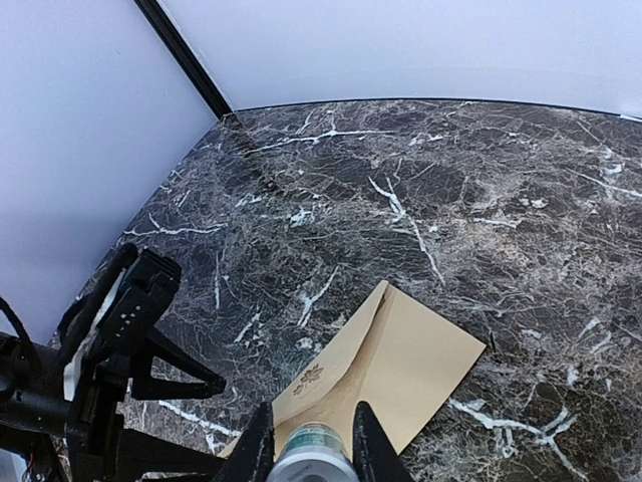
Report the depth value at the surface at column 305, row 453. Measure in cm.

Approximately 6.6 centimetres.

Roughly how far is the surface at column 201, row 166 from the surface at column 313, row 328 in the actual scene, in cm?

Approximately 43.6 centimetres.

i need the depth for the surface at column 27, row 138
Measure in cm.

Approximately 45.9 centimetres.

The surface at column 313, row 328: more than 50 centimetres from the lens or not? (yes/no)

No.

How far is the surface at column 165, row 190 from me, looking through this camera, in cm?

Approximately 62.6 centimetres.

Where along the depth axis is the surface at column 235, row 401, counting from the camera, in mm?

Approximately 290 millimetres.

